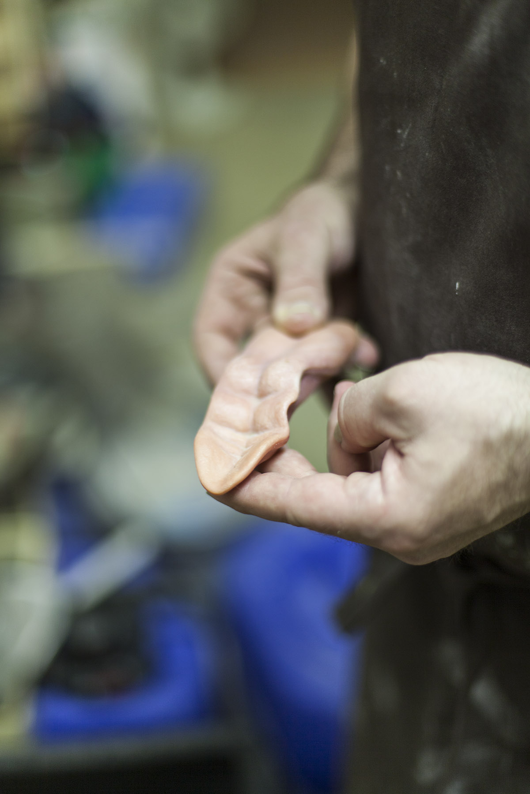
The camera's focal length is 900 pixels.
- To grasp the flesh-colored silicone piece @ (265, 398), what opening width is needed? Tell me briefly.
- I'd put it at 0.038 m.
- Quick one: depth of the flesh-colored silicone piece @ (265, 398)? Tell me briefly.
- About 0.406 m from the camera.
